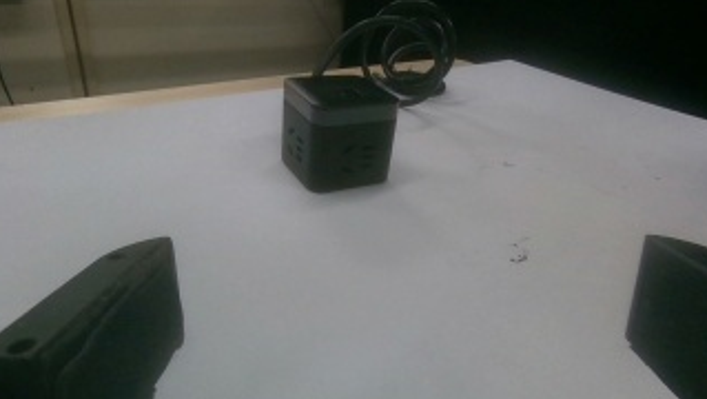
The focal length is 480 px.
Input: Judge whether the surface at [205, 138] lies more than 35 inches away from the camera. Answer yes or no.
Output: No.
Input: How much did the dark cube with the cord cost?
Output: I can't tell its price from the photo.
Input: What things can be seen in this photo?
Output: I can see a dark cube-shaped power strip, a coiled dark cord, a white tabletop with a few dark marks, and two dark gripper fingers.
Input: Let me know the depth of the surface at [100, 231].
Output: 9.7 inches.
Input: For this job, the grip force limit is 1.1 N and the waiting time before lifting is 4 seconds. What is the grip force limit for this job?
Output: The grip force limit is 1.1 N.
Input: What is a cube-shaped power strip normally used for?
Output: It is used to plug several electrical devices into one power source.
Input: How far does the camera sit from the point seen at [337, 131]?
Output: 11.3 inches.
Input: Could you estimate how far the surface at [561, 109] is from the camera?
Output: 20.4 inches.
